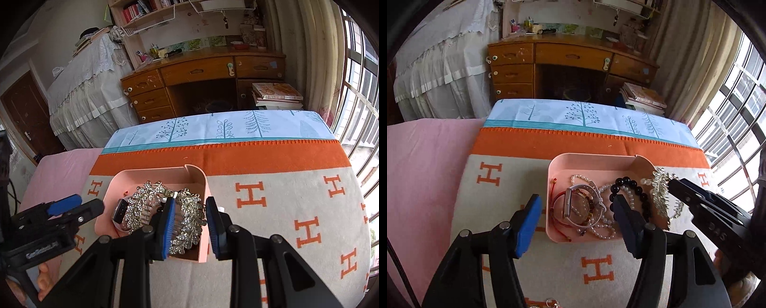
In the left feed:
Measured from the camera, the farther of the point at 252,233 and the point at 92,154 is the point at 92,154.
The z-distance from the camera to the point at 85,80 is 89.2 cm.
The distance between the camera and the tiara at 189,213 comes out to 12.2 cm.
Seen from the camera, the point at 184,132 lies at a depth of 34.5 cm.
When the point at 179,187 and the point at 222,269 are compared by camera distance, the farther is the point at 179,187.
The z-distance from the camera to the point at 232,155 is 26.6 cm.
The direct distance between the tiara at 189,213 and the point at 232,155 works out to 17.4 cm.
